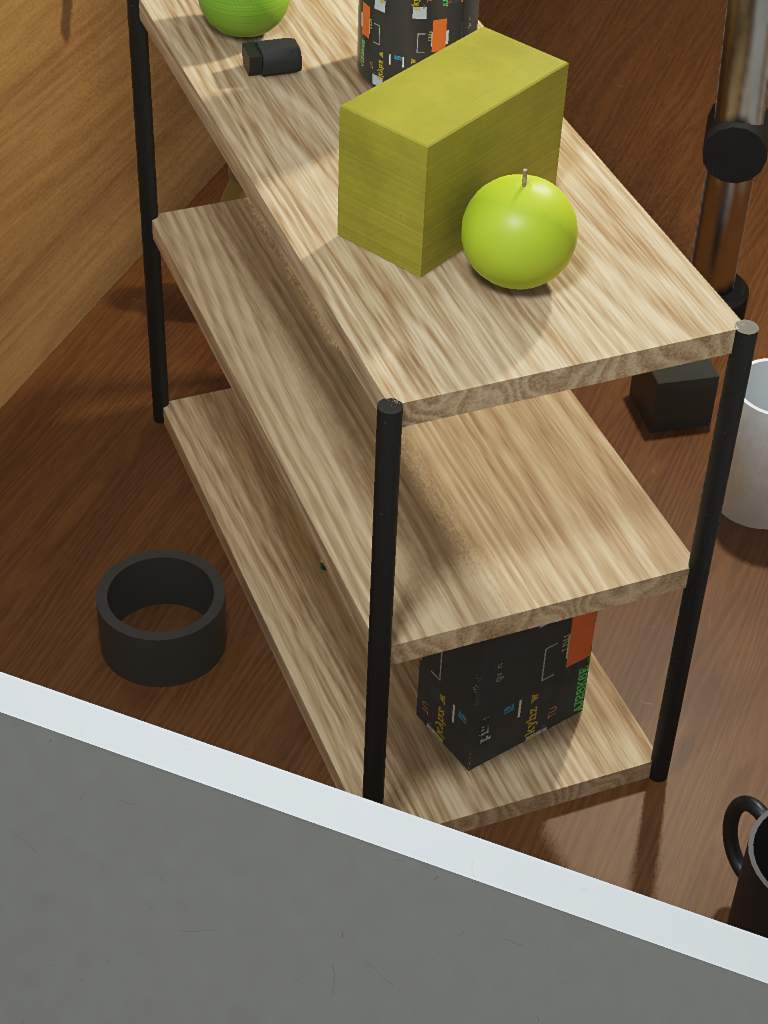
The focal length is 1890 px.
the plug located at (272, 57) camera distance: 1.22 meters.
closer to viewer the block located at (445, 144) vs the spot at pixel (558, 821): The block located at (445, 144).
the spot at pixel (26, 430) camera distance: 1.55 meters.
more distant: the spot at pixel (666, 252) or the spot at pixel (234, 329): The spot at pixel (234, 329).
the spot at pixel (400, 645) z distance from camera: 1.11 meters.
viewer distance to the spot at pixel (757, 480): 1.46 meters.
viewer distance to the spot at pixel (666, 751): 1.27 meters.
